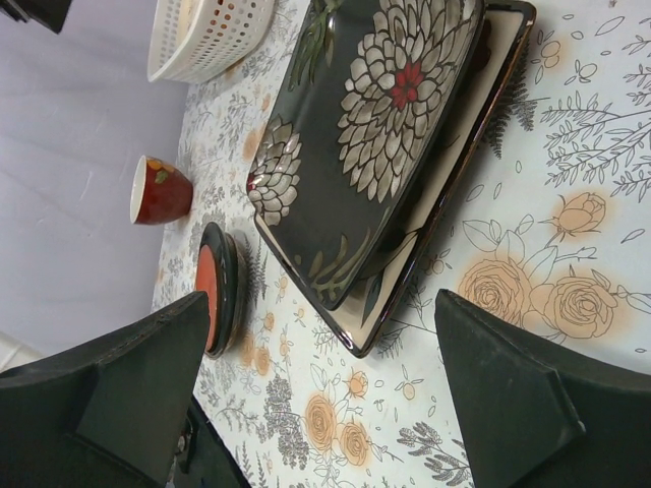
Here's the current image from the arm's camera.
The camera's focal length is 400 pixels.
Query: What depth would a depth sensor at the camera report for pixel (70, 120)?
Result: Pixel (70, 120) sits 71.2 centimeters from the camera.
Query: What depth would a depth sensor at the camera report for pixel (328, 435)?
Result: Pixel (328, 435) sits 29.3 centimeters from the camera.
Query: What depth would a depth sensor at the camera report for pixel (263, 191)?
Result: Pixel (263, 191) sits 36.4 centimeters from the camera.
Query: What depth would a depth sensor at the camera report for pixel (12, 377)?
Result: Pixel (12, 377) sits 6.9 centimeters from the camera.
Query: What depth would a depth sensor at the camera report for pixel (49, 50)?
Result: Pixel (49, 50) sits 68.0 centimeters from the camera.
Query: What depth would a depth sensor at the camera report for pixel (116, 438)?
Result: Pixel (116, 438) sits 8.2 centimeters from the camera.
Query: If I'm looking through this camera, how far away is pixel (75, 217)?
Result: Pixel (75, 217) lies at roughly 74.2 centimeters from the camera.
